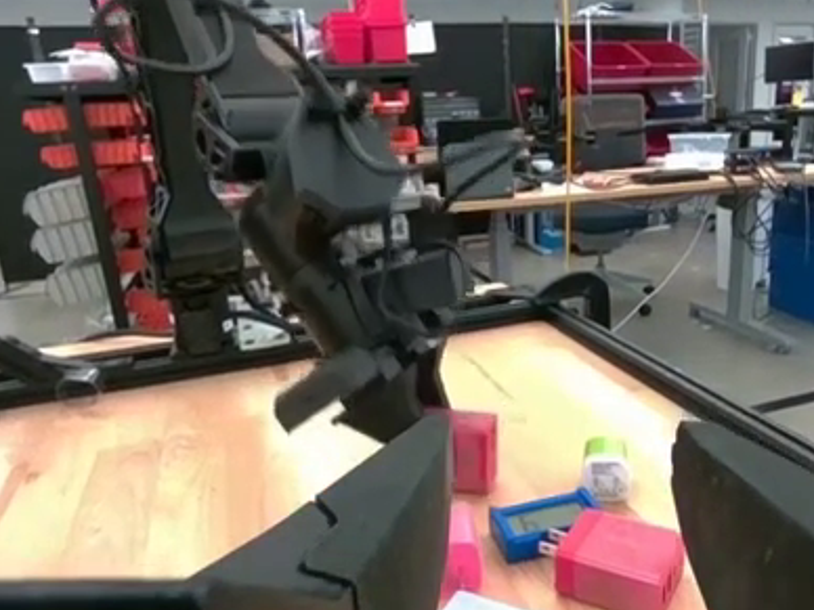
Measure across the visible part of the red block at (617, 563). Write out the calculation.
True size ≈ 4.6 cm
Edges: (605, 606), (631, 520)
Size in pixels = √((631 − 605)² + (606 − 520)²) = 90 px
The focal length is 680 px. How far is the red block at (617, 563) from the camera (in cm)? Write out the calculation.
Distance = focal length × true size ÷ size in pixels = 680 × 4.6 ÷ 90 = 34.8 cm
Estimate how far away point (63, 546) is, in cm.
40.5
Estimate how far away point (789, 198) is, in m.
2.99
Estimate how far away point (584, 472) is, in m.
0.42
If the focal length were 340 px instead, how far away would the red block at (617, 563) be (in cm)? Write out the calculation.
Distance = focal length × true size ÷ size in pixels = 340 × 4.6 ÷ 90 = 17.4 cm
